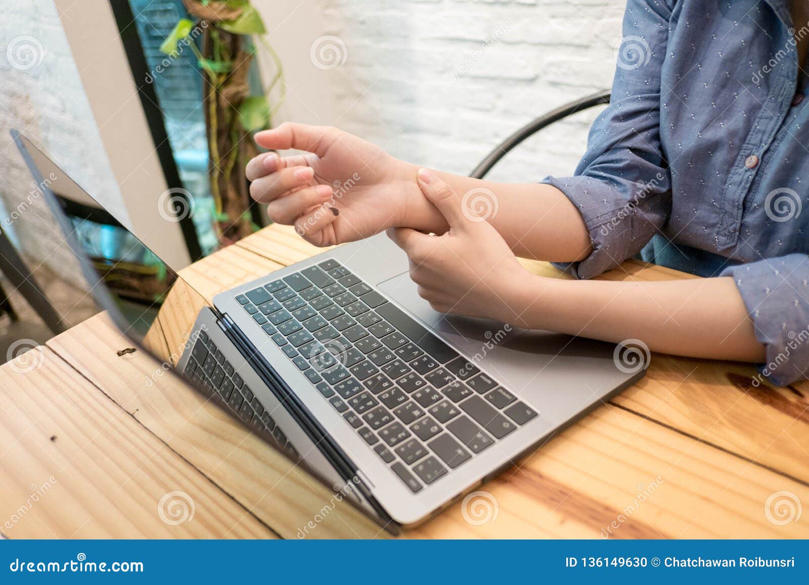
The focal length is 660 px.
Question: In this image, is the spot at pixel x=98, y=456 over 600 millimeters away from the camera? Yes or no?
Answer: No

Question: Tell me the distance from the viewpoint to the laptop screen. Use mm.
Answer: ~457 millimeters

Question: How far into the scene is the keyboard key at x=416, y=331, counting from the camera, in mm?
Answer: ~548 millimeters

